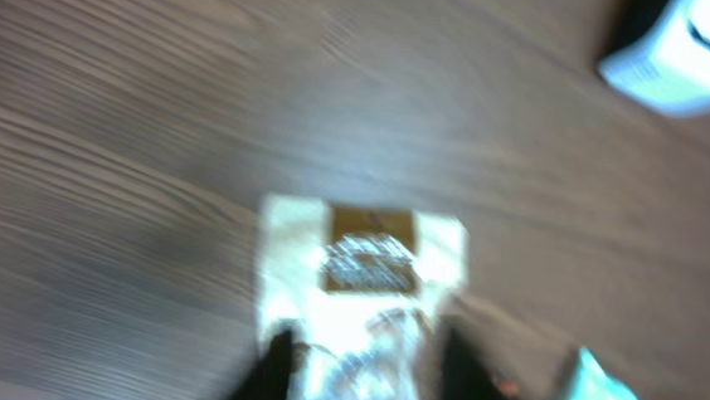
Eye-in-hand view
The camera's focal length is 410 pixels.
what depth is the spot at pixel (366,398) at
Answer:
0.290m
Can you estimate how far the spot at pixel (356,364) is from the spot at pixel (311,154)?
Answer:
0.154m
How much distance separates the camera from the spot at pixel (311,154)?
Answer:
0.296m
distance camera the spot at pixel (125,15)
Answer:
0.263m
